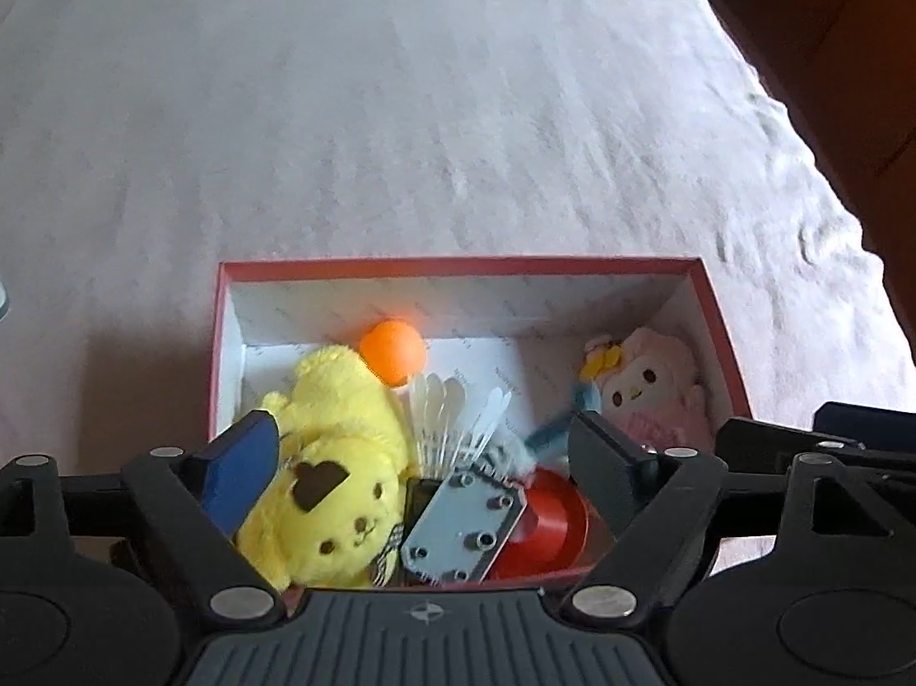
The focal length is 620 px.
**Would pushing the pink plush @ [650, 385] toward the yellow plush @ [329, 451] send it rightward in this image?**
no

**After rotating the image 360 degrees, does the orange ball @ [392, 351] appear to the left of the pink plush @ [650, 385]?**
yes

